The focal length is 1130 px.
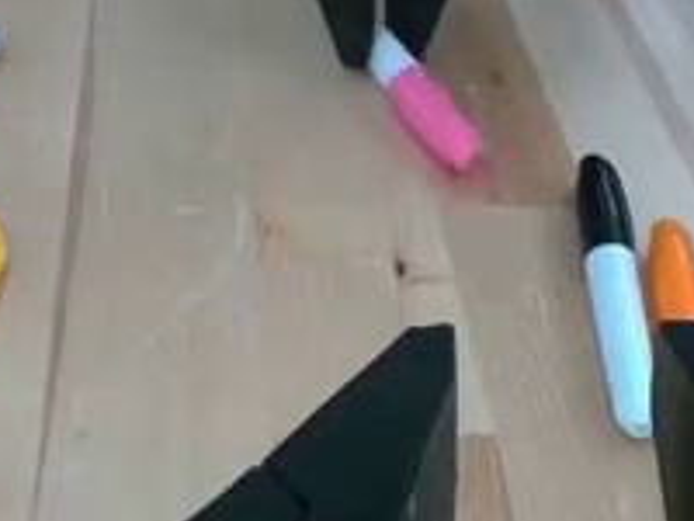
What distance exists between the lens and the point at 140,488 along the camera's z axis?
8.53 inches

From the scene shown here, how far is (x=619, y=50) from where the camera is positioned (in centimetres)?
36.1

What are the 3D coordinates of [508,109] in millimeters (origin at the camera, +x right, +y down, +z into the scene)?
(48, -44, 325)

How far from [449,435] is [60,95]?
23.5cm

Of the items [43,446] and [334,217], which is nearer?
[43,446]

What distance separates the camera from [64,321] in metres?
0.244

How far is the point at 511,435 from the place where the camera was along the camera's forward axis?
0.236 metres

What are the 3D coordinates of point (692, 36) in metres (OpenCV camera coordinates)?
(0.119, -0.077, 0.374)

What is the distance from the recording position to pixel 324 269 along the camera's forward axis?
10.49 inches

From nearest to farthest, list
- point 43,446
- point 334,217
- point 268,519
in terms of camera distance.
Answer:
point 268,519
point 43,446
point 334,217

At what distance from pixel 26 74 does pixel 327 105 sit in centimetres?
8.0

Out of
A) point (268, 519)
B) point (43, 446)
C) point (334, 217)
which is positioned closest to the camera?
point (268, 519)

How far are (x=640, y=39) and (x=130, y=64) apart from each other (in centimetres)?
16.7

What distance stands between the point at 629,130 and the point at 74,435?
0.185 meters

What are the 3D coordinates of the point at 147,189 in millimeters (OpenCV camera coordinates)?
(-47, -18, 278)

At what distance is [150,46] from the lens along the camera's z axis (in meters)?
0.323

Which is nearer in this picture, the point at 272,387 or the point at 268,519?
the point at 268,519

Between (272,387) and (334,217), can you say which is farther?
(334,217)

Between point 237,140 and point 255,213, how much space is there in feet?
0.094

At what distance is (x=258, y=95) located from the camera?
0.312 m

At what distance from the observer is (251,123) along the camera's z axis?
30.4cm

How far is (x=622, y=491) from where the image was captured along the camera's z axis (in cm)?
22.9

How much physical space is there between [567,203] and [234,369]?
107 millimetres
